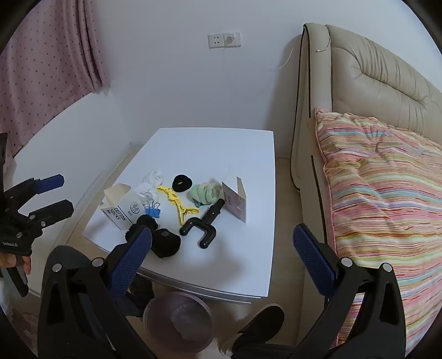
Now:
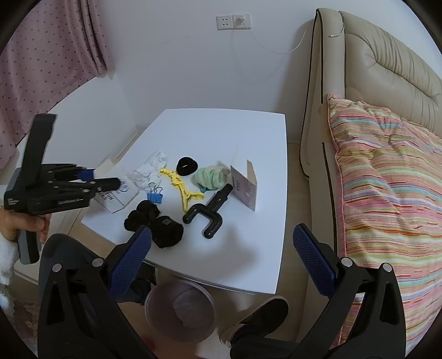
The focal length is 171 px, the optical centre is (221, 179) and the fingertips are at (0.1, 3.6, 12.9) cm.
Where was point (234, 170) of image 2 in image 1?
[225, 186]
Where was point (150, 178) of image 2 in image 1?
[149, 195]
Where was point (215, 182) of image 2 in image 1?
[208, 197]
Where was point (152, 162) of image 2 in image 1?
[149, 180]
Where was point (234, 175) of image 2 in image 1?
[225, 190]
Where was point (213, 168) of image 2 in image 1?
[206, 185]
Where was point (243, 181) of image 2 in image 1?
[233, 196]
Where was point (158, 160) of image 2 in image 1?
[155, 178]
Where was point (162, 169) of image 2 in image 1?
[159, 186]
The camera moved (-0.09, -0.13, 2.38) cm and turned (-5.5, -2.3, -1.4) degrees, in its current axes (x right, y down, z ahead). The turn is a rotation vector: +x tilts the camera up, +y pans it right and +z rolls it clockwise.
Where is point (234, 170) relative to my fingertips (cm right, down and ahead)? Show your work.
In image 1: (225, 186)
Lens distortion: small
With the camera's turn undone = (225, 186) rotated by (5.5, 2.3, 1.4) degrees = (232, 170)
Parallax in x = 232 − 234 = -2 px, too small to triangulate
Depth ≈ 20.9 cm
Right of the camera = (x − centre x) × depth / focal length = (234 − 221) × 20.9 / 171 = 1.6 cm
Down from the camera = (y − centre y) × depth / focal length = (170 − 179) × 20.9 / 171 = -1.1 cm
Offset = (right, down, depth) − fingertips = (1.6, -1.1, 20.9) − (0.1, 3.6, 12.9) = (1.5, -4.7, 8.0) cm
Between the fingers? no
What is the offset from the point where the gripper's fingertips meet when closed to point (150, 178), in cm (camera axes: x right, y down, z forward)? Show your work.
In image 1: (149, 195)
Lens distortion: small
With the camera's turn undone = (149, 195) rotated by (5.5, 2.3, 1.4) degrees = (157, 177)
Parallax in x = 157 − 150 = 7 px, too small to triangulate
Depth ≈ 26.3 cm
Right of the camera ≈ -11.5 cm
Down from the camera ≈ -0.1 cm
Offset = (right, down, depth) − fingertips = (-11.5, -0.1, 26.3) − (0.1, 3.6, 12.9) = (-11.6, -3.7, 13.4) cm
Between the fingers? no
